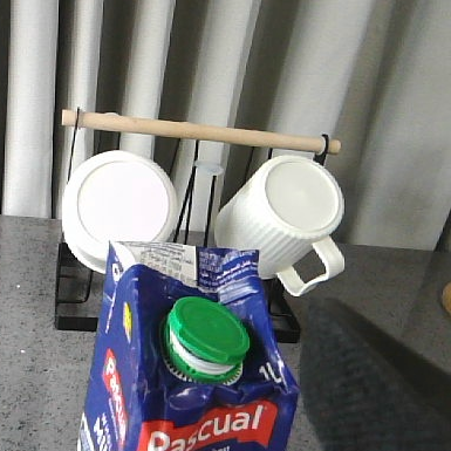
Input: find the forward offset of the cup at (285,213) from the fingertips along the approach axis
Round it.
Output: Around 32 centimetres forward.
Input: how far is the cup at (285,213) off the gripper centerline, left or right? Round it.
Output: 11 centimetres to the right, approximately.
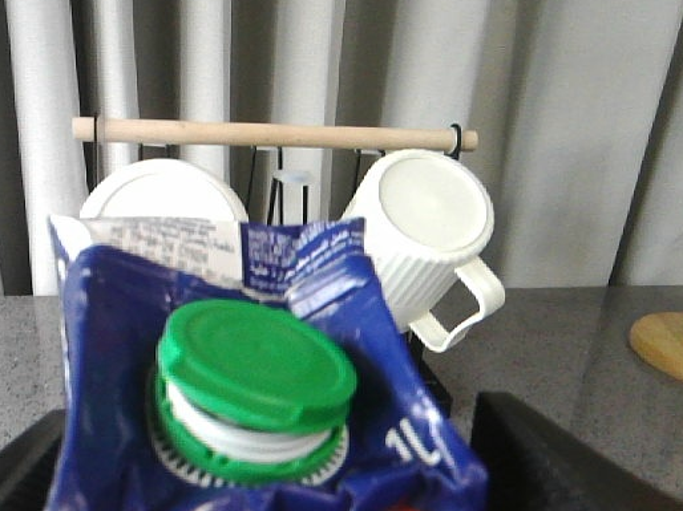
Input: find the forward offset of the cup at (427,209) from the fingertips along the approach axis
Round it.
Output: Around 25 centimetres forward.
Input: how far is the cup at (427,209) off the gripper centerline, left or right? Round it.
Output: 8 centimetres to the right, approximately.
